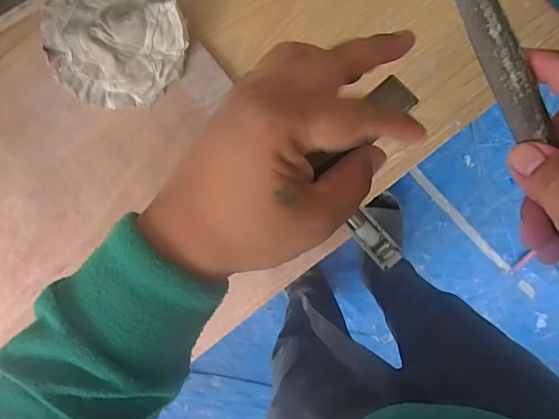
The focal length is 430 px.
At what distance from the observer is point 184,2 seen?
52.3 centimetres

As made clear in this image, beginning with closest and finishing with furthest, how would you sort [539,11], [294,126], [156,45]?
[294,126] < [156,45] < [539,11]

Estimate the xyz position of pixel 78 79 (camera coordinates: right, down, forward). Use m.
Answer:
(-0.250, -0.162, 0.506)

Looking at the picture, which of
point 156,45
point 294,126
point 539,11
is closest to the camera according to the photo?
point 294,126

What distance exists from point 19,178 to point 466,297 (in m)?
1.118

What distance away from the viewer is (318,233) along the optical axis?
7.80 inches

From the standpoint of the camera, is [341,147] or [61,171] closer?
[341,147]

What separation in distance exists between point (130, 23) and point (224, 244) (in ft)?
1.319

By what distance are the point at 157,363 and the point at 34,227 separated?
43.2cm

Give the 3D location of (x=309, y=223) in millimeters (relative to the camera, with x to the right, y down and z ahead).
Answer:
(13, 6, 195)

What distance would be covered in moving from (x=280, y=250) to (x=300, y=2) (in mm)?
438

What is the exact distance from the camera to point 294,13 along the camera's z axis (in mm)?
534

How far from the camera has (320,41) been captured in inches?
21.35

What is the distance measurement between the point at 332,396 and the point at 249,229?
1.286 ft

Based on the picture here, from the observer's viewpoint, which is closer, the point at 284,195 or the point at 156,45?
the point at 284,195

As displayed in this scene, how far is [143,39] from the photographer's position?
49.0 centimetres

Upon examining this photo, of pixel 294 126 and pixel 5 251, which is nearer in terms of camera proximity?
pixel 294 126

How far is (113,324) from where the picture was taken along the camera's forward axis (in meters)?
0.188

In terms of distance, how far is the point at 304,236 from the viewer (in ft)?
0.644

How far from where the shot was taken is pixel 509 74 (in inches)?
8.08

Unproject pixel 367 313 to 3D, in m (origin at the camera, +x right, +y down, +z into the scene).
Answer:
(0.244, 0.291, 1.263)

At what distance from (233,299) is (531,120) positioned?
1.424 feet

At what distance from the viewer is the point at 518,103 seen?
0.212 metres
